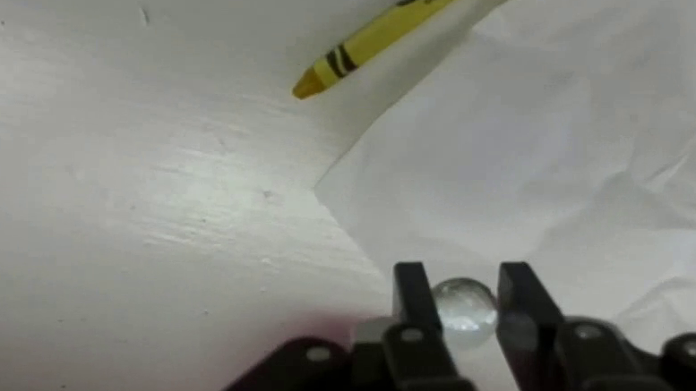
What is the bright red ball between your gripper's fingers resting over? The ball between my gripper's fingers is clear rather than bright red, and it is over the white paper.
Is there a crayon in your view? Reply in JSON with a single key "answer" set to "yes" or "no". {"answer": "yes"}
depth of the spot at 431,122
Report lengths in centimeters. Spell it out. twenty-one centimetres
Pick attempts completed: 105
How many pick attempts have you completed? I have completed 105 pick attempts.
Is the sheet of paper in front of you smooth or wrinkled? The sheet of paper is wrinkled.
